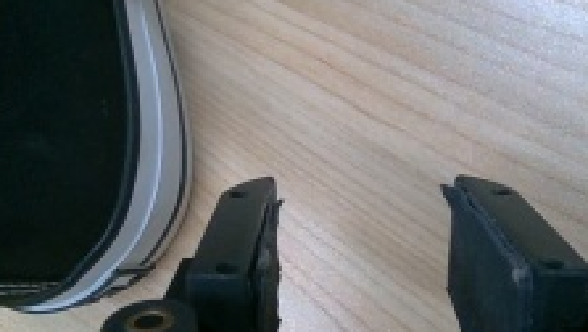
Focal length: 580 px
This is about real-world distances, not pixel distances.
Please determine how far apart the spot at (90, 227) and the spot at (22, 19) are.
43 mm
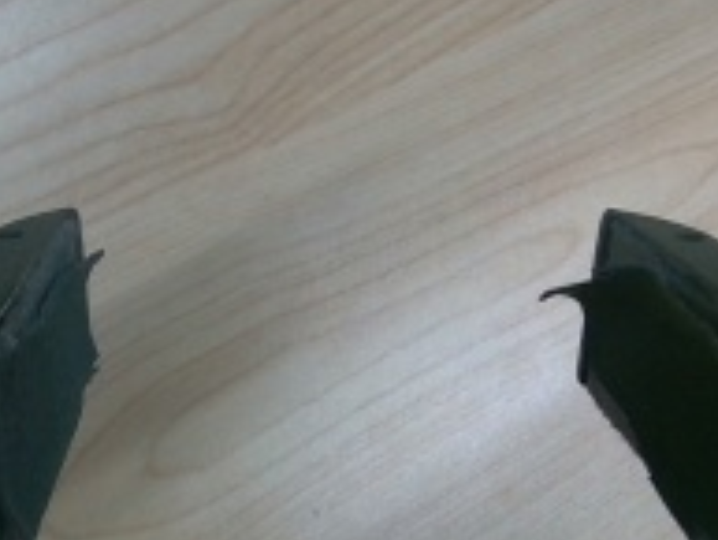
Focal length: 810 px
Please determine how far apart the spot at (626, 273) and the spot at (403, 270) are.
70 mm
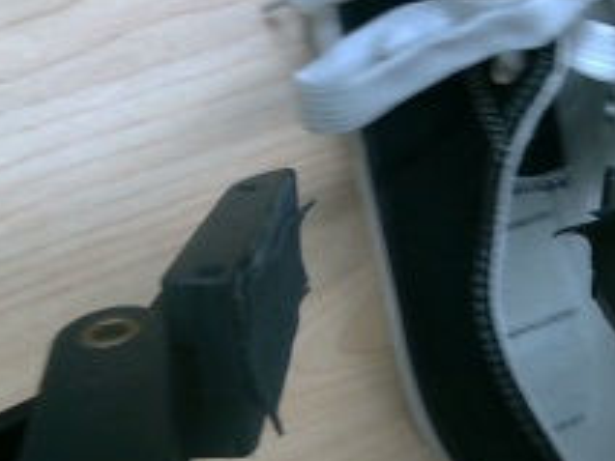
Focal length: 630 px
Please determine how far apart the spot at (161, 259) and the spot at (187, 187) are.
22 mm
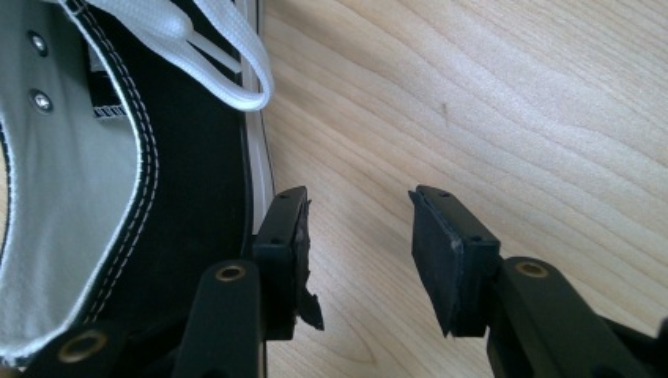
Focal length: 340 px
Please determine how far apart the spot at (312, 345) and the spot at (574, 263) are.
109 mm
